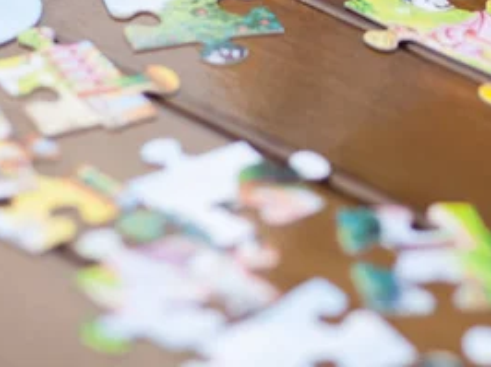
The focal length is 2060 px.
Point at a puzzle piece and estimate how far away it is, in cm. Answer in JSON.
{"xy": [218, 190], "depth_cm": 55.9}
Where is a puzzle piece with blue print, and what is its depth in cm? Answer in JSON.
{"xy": [78, 85], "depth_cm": 58.9}
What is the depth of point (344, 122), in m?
0.597
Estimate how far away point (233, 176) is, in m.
0.565
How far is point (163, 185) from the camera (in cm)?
55.8
